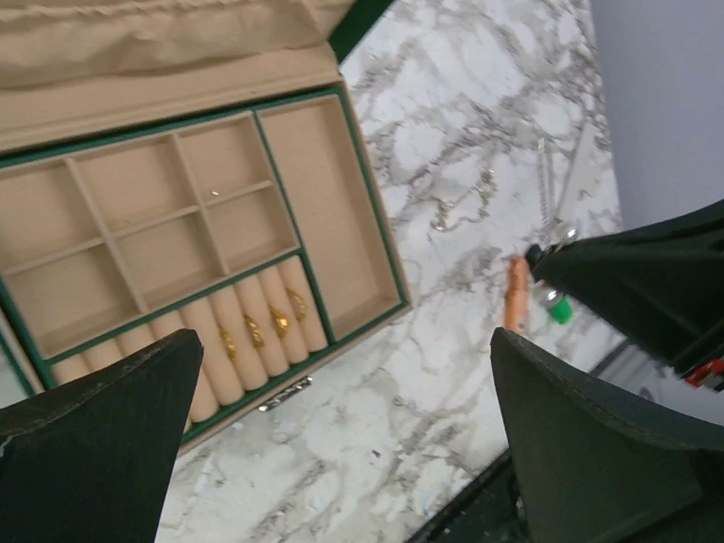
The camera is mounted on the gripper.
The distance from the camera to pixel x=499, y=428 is 51.9 centimeters.
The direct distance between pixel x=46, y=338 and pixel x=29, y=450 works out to 17.7 centimeters.
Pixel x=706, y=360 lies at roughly 22.1 centimeters from the camera.
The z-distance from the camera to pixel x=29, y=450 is 7.2 centimeters.
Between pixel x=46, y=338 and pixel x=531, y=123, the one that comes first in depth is pixel x=46, y=338.
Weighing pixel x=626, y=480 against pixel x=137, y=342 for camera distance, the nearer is pixel x=626, y=480.
